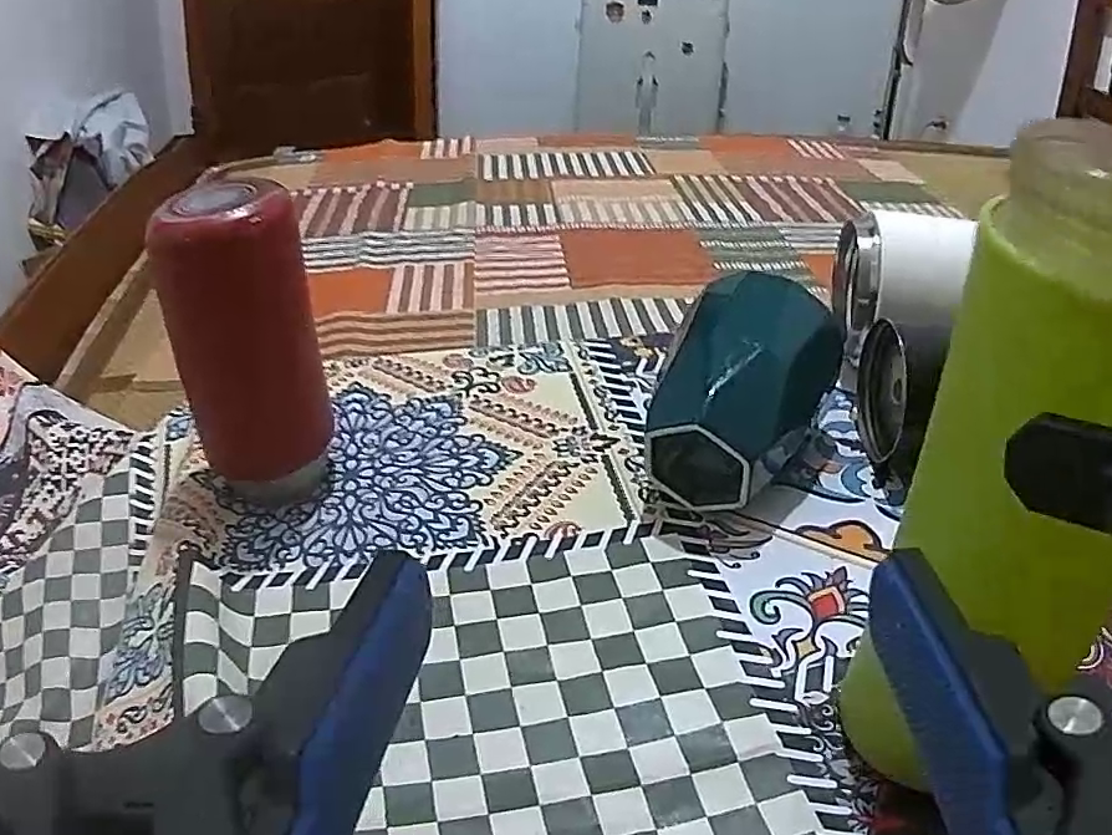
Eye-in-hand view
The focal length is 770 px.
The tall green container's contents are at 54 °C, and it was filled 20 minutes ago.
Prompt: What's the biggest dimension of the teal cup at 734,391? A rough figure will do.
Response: The maximum extent of the teal cup at 734,391 is roughly 10 centimetres.

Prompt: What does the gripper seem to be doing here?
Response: Reaching toward containers, perhaps to grasp one

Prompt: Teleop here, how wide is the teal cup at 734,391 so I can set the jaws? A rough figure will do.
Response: The teal cup at 734,391 measures 6 centimetres across.

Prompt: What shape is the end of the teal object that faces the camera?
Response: Roughly hexagonal

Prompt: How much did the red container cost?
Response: Can't tell from the photo

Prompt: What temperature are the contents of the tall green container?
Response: 54 °C

